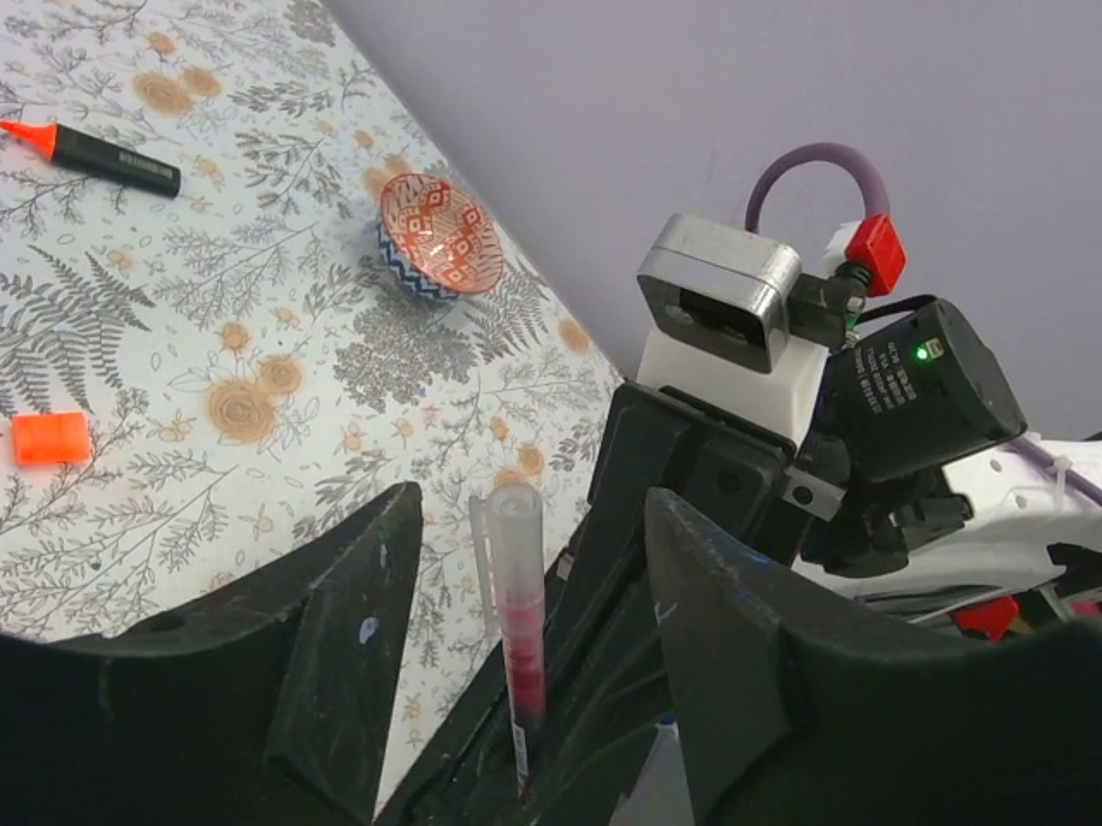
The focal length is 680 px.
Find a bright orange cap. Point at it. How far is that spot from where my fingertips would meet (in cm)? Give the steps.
Where the fingertips would meet: pixel (531, 501), depth ≈ 14.9 cm
Bright orange cap: pixel (52, 437), depth ≈ 34.5 cm
Ahead = object depth − fingertip depth = 34.5 − 14.9 = 19.6 cm
Right of the fingertips ≈ -24.9 cm
Down from the fingertips ≈ -0.8 cm
Total distance = √(ahead² + right² + down²) = √(19.6² + (-24.9)² + (-0.8)²) = 31.7 cm
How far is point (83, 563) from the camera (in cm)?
34.1
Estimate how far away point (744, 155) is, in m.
0.61
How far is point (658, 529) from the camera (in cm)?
13.3
